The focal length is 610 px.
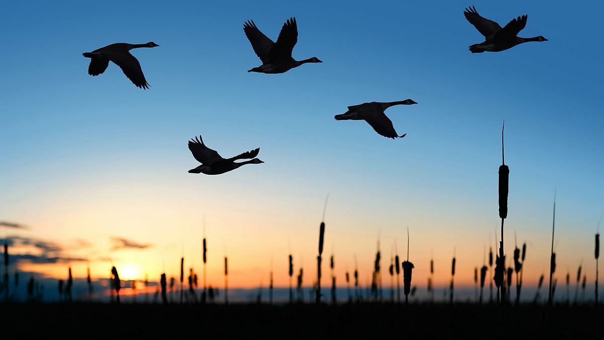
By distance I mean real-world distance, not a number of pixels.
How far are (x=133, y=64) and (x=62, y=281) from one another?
8805 mm

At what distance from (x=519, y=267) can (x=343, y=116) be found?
4.59 m

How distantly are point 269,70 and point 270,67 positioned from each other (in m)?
0.11

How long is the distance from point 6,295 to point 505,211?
13.7 m

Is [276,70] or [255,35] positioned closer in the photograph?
[276,70]

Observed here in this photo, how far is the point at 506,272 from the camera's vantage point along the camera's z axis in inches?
490

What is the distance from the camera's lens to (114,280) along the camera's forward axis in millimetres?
7801

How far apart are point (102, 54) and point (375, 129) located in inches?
197

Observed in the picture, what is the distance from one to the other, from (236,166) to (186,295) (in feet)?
27.9

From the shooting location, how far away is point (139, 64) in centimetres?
1102

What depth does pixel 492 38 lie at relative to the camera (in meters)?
10.7

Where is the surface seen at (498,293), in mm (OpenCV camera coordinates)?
(2467, 1554, 7648)

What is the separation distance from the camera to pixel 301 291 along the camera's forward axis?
17.8 m

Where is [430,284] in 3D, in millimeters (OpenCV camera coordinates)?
(4159, 3709, 19781)

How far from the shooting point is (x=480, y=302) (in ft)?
50.9

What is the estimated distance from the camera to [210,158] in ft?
37.8

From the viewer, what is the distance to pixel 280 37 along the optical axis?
368 inches

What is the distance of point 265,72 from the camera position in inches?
379

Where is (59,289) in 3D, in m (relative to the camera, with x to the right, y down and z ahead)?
(-6.79, 3.36, 17.08)
